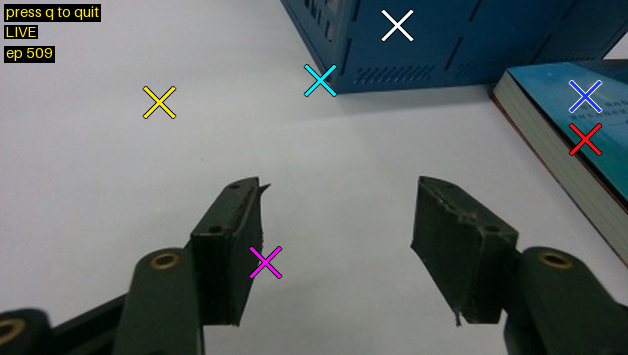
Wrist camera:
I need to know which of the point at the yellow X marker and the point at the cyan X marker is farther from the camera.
The point at the cyan X marker

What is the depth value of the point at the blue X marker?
21.0 cm

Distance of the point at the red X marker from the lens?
18.6 cm

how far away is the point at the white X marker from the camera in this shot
19.7 cm

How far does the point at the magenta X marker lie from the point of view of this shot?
14.1 cm

